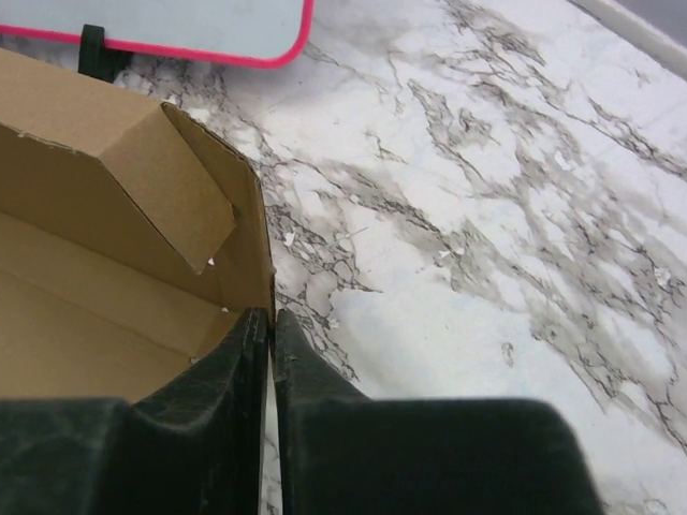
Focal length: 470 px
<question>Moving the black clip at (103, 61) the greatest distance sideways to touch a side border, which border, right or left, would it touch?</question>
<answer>right</answer>
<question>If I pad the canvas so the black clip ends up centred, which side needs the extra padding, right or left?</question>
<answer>left</answer>
